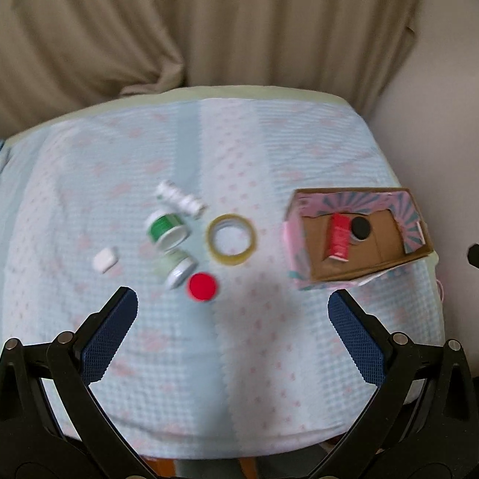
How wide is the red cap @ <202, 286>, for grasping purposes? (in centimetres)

Close to 5.6 cm.

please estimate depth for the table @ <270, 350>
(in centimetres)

It's about 36.8 cm away.

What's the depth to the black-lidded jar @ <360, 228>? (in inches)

Looks like 16.9 in.

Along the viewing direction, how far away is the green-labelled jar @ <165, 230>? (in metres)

Estimated at 0.406 m.

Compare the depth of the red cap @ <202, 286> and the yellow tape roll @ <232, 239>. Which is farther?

The yellow tape roll lies farther out.

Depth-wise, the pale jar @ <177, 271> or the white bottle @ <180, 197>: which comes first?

The pale jar is in front.

